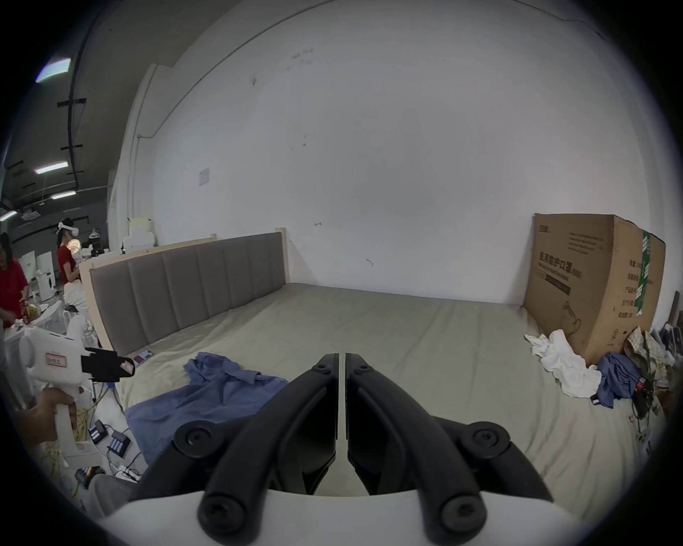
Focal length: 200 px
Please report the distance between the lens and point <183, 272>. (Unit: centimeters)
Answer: 69.7
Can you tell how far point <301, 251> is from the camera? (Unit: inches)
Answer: 52.4
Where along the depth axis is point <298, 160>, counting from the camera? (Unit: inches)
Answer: 46.5
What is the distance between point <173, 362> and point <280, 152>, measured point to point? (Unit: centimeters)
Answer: 137.1
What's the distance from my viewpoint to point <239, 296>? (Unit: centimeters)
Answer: 99.7
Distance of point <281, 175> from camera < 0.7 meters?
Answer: no
